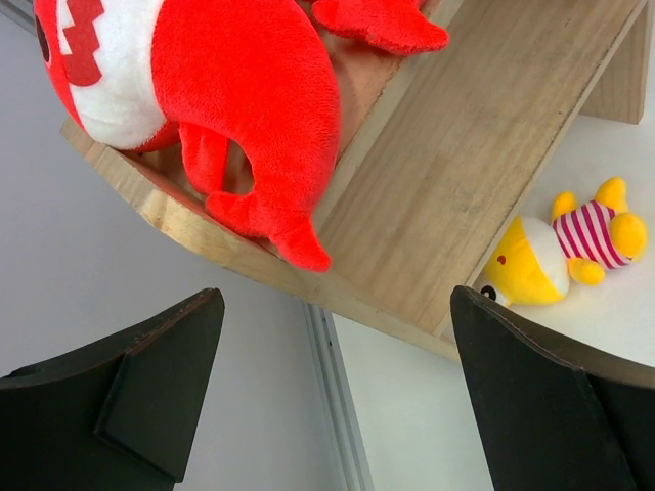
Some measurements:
> How long would a straight line from point [471, 238] to point [28, 24] be? (Unit: cm)
60.5
> How long would a straight line from the shark @ [225, 82] to point [239, 361] be? (Unit: cm)
46.6
> How long would a straight line from point [535, 46] to the doll @ [568, 246] be? (Unit: cm)
21.9
> How long would a straight line from point [208, 410] to point [379, 169] be? (Unit: cm)
35.2
> I want to know how far the doll @ [568, 246] is from the camera. (Unit: cm)
45.5
> How far back from the lens is the shark @ [225, 82]? (Unit: cm)
16.6
> Compared to point [208, 410], how much farther from the lens is point [239, 361]? (Unit: cm)
8.0
> Need depth of point [28, 24] from the camera. (Unit: cm)
50.9
